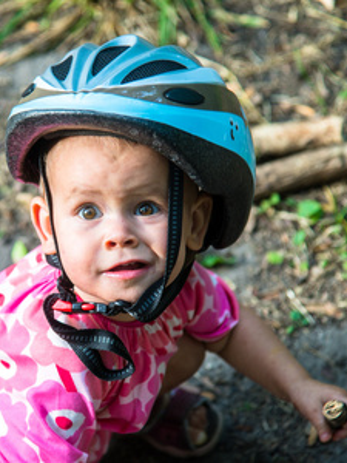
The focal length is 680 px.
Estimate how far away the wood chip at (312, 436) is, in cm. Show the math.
Endpoints: (313, 426), (310, 446)
Actual span ≈ 8.2 cm
Span in the image = √((313 − 310)² + (446 − 426)²) = 20 px
Depth = focal length × actual span ÷ span in the image = 680 × 8.2 ÷ 20 = 278.8 cm
